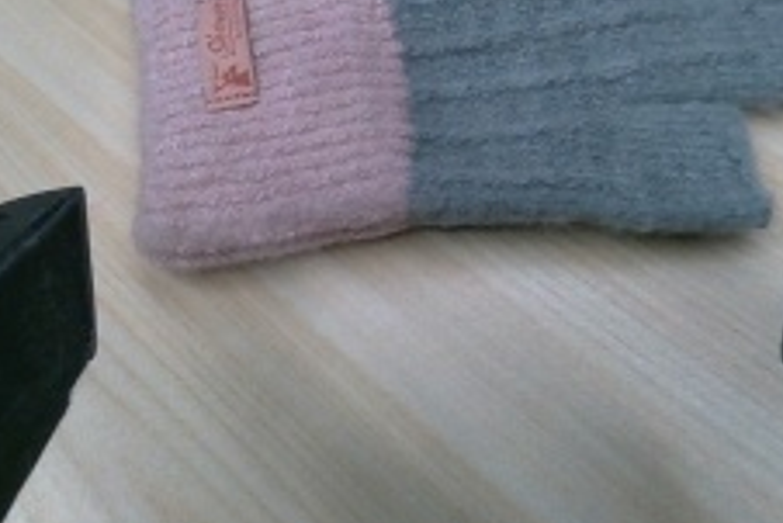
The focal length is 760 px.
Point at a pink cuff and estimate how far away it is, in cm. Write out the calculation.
Position in the image: (275, 102)
Edges: (145, 98), (408, 94)
Size in the image = √((408 − 145)² + (98 − 94)²) = 263 px
Real size ≈ 5.4 cm
Distance from the camera = focal length × real size / size in the image = 760 × 5.4 / 263 = 15.6 cm
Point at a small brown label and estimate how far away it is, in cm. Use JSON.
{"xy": [223, 25], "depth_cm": 15.8}
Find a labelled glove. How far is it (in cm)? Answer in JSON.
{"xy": [483, 64], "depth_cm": 15.7}
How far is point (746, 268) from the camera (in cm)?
13.9
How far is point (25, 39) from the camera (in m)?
0.189
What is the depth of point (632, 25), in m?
0.158
